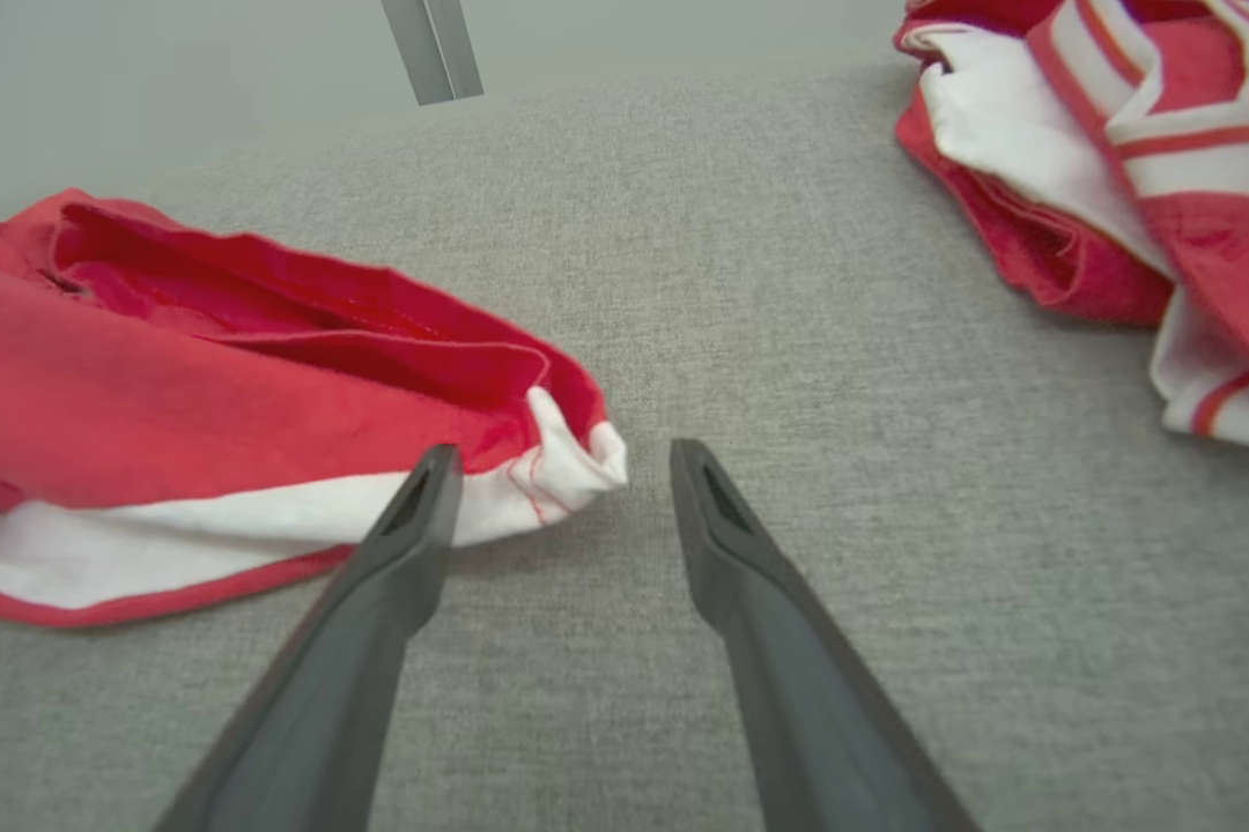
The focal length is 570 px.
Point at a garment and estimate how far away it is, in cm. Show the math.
Location: (135, 400)
Edge pixels: (215, 235), (215, 601)
Size in the image = 601 - 235 = 366 px
Real size ≈ 8.1 cm
Depth = focal length · real size / size in the image = 570 · 8.1 / 366 = 12.6 cm
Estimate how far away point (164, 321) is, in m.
0.13
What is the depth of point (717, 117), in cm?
22.4
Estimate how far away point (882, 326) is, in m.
0.14
